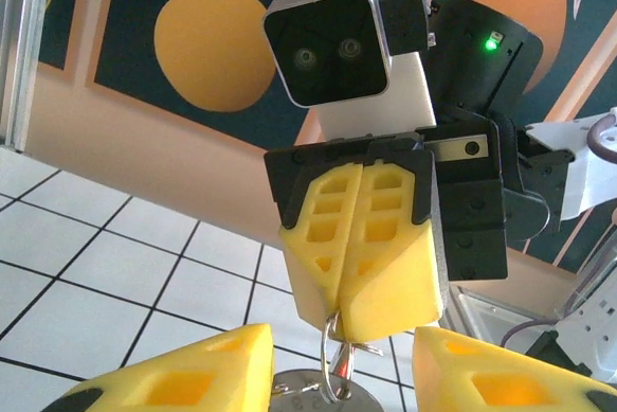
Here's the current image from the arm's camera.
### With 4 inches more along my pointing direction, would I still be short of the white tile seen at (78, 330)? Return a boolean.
True

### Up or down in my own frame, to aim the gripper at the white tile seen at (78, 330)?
down

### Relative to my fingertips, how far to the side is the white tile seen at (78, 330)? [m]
0.24 left

